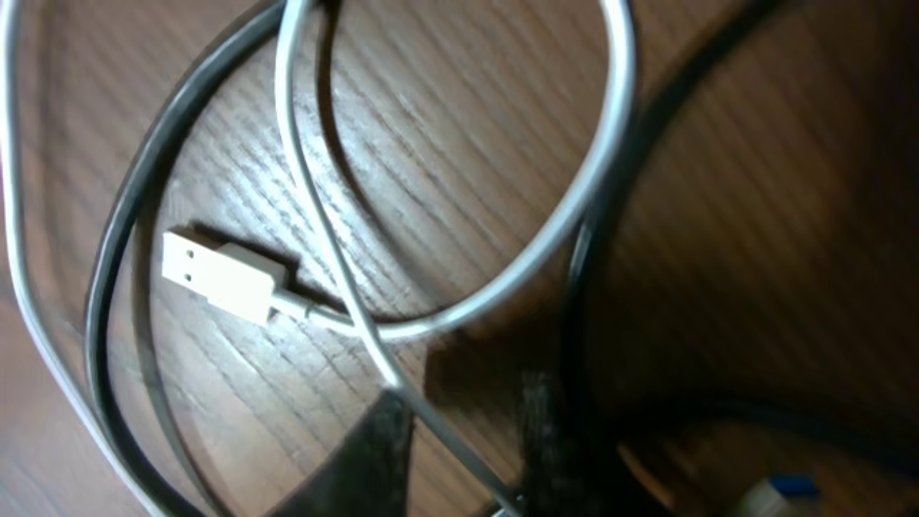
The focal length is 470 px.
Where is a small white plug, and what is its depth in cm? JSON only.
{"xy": [224, 272], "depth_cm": 10.0}
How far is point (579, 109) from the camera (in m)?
0.080
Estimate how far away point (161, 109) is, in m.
0.094
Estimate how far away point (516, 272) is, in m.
0.090
